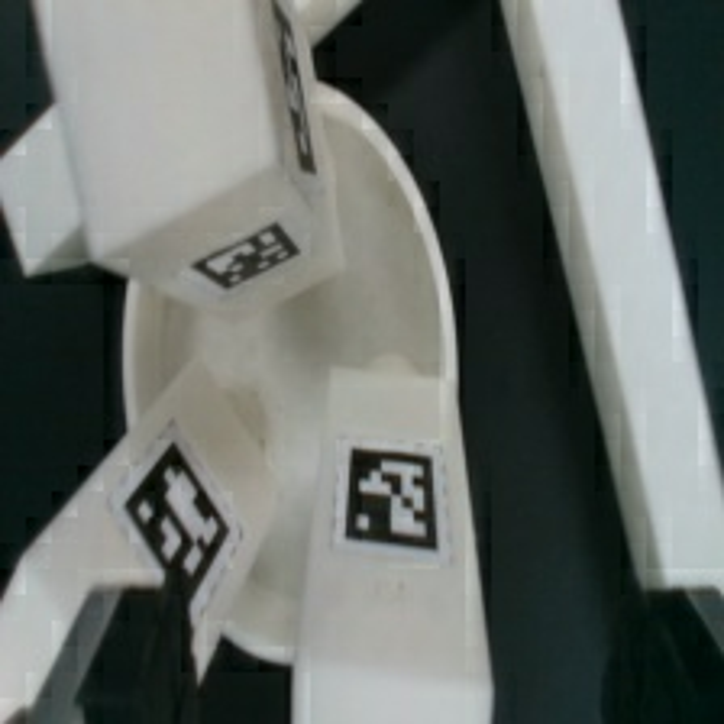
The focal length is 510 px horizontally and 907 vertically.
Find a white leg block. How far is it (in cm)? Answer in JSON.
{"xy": [392, 628], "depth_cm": 9.4}
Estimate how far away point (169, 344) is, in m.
0.17
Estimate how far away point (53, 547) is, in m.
0.10
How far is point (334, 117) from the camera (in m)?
0.14
